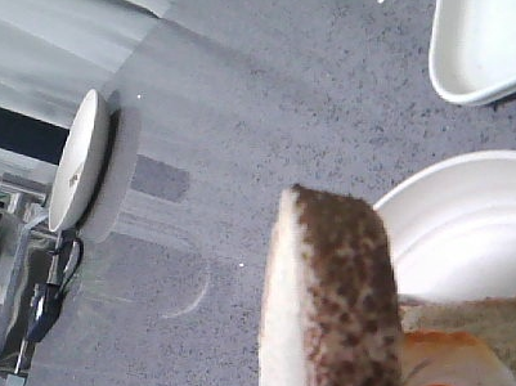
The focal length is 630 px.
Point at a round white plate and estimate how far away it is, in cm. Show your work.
Pixel: (77, 189)
Edges: (60, 229), (101, 98)
Size in the image = √((101 − 60)² + (229 − 98)²) = 137 px
Actual size ≈ 19.4 cm
Distance from the camera = focal length × actual size / size in the image = 630 × 19.4 / 137 = 89.2 cm
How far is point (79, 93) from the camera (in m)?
1.102
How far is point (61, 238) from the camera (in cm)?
101.5
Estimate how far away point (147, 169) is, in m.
0.691
